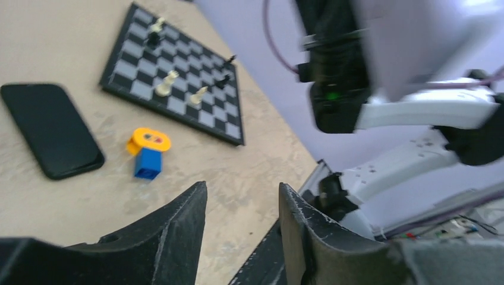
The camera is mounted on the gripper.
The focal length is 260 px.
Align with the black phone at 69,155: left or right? left
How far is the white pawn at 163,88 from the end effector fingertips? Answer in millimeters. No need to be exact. 415
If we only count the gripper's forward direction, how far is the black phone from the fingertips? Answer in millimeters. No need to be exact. 136
